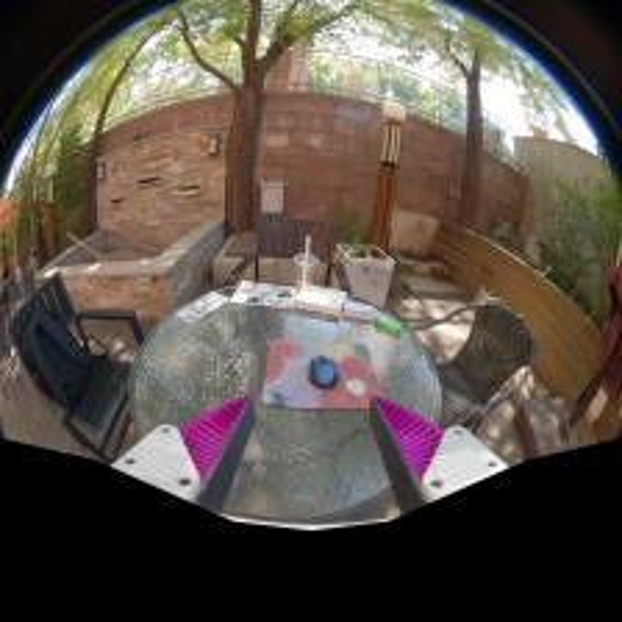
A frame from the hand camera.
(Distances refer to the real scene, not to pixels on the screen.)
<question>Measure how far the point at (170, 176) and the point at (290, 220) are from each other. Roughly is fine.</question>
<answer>2.7 m.</answer>
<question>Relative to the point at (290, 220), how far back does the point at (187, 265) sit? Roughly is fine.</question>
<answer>0.6 m.</answer>
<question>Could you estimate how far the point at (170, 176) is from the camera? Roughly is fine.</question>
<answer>2.6 m.</answer>
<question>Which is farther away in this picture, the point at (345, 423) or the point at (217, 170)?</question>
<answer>The point at (217, 170).</answer>
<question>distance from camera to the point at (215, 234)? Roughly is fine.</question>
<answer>2.7 m.</answer>
